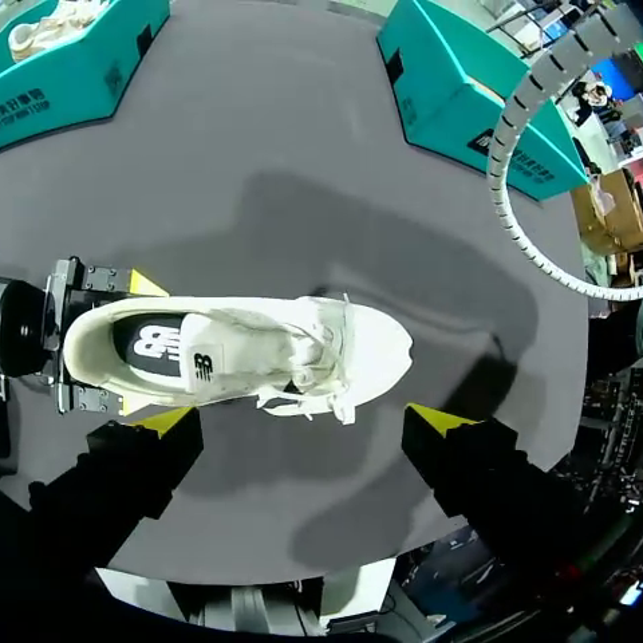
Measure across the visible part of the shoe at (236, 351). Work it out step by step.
True size ≈ 6.9 cm
Edge pixels: (232, 399), (242, 298)
Apparent size = √((242 - 232)² + (399 - 298)²) = 101 px
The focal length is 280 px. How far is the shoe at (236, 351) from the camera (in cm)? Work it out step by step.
Depth = focal length × true size / apparent size = 280 × 6.9 / 101 = 19.1 cm
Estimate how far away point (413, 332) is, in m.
0.31
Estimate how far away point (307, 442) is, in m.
0.28
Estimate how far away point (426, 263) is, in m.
0.32
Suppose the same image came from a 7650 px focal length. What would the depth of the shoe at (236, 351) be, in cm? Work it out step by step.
Depth = focal length × true size / apparent size = 7650 × 6.9 / 101 = 522.6 cm
